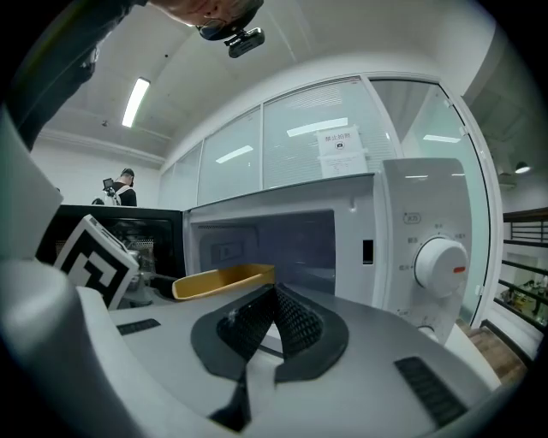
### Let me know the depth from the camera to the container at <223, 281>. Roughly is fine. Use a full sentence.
The container at <223, 281> appears at a camera distance of 9 inches.

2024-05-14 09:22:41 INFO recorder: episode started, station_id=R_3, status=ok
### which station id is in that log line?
R_3

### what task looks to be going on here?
Probably moving a yellow tray into or out of a microwave

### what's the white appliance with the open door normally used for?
It's a microwave, normally used for heating up food and drinks.

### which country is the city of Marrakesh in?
Morocco

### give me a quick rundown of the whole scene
A gripper with dark textured fingers is in front of an open white microwave, with a yellow tray-like object near the opening. Behind it are glass partition panels with a paper notice on them, and a person in dark clothing stands in the background on the left. Ceiling lights are on, and part of another person is visible at the top edge.

